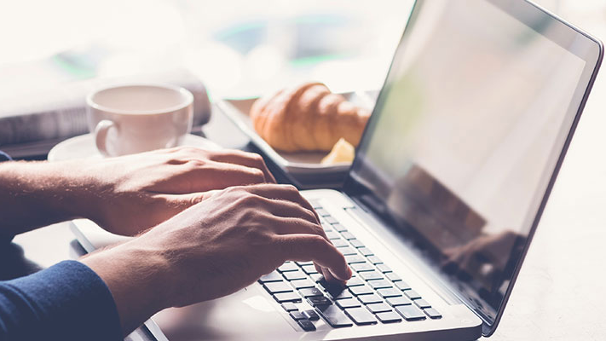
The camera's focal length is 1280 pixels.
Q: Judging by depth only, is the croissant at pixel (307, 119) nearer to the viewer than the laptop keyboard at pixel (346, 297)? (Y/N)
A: N
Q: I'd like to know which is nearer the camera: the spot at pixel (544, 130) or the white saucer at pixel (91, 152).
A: the spot at pixel (544, 130)
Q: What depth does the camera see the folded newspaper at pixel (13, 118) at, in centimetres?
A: 109 cm
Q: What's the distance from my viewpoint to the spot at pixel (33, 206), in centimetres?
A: 93 cm
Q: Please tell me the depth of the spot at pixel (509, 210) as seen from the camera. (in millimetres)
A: 844 mm
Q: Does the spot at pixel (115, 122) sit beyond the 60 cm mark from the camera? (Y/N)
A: Y
